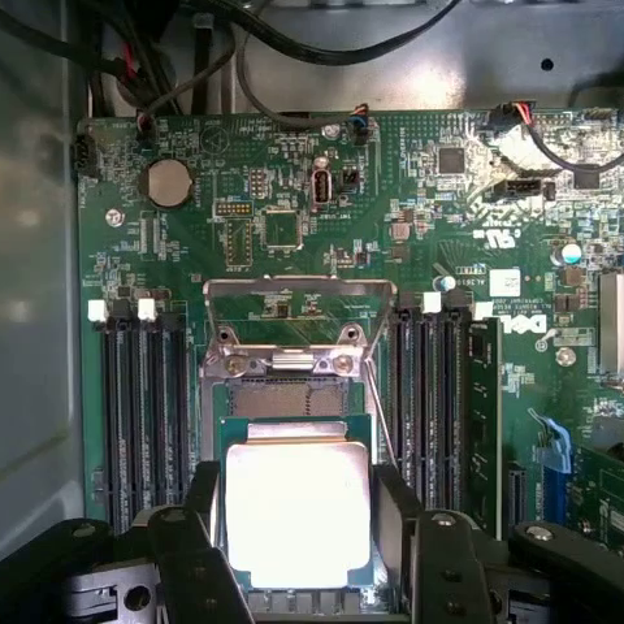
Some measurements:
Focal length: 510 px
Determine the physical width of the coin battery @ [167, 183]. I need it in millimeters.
24 millimeters
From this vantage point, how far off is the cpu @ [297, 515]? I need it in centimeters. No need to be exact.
13 centimeters
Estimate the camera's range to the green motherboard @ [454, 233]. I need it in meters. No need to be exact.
0.22 meters
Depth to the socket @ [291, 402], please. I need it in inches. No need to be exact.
9 inches
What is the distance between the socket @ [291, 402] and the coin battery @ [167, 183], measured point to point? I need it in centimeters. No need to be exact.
11 centimeters
